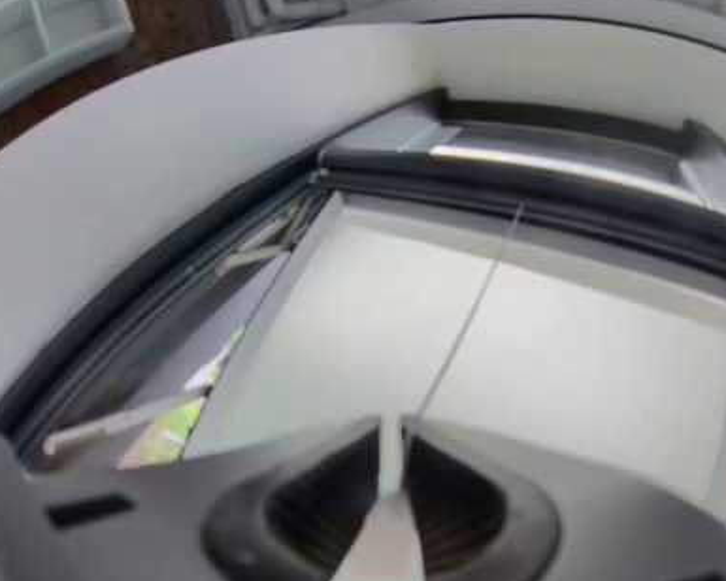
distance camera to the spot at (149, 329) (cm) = 38
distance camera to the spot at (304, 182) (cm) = 53
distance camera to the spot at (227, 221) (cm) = 46
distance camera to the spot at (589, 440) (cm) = 28
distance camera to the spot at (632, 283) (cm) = 33
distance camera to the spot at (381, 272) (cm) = 52
